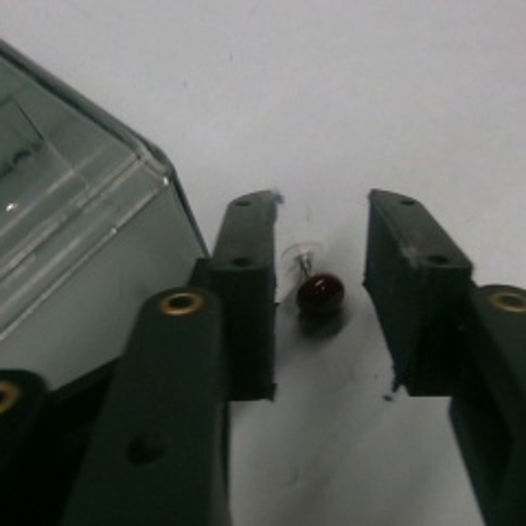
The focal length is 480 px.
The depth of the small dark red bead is eleven centimetres.
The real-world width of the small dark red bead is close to one centimetre.
